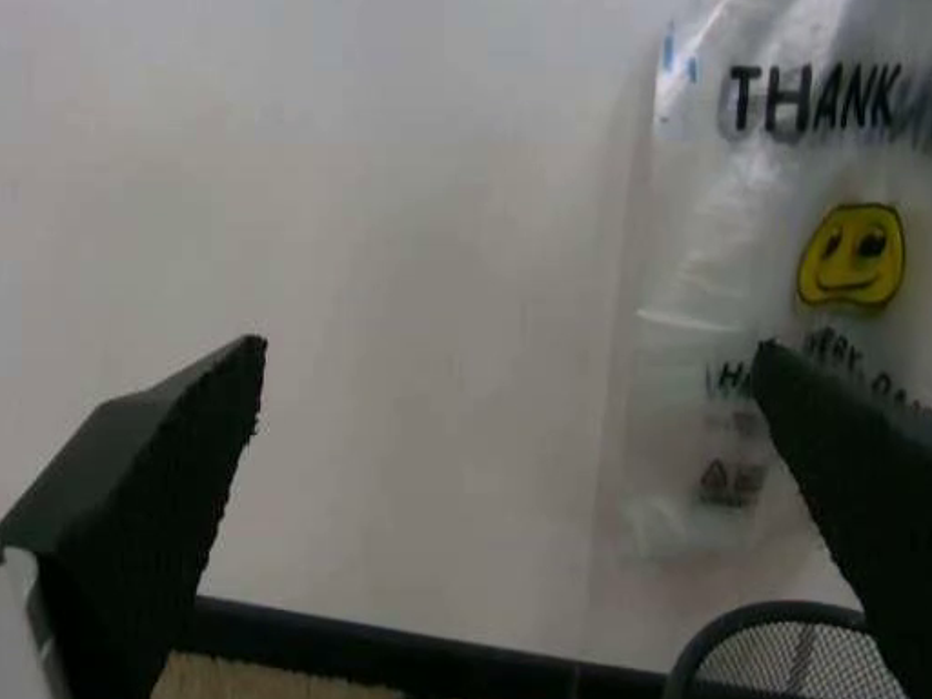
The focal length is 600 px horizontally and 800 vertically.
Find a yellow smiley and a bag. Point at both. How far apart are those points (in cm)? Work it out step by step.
Yellow smiley: at (852, 257), depth: about 41.4 cm
Bag: at (845, 201), depth: about 39.9 cm
Offset across the image: about 3.0 cm
Depth offset = 41.4 - 39.9 = 1.5 cm
Total distance = sqrt(offset across the image^2 + depth offset^2) = sqrt(3.0^2 + 1.5^2) = 3.4 cm
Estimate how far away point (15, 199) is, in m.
0.446
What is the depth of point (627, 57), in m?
0.410
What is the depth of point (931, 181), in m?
0.372
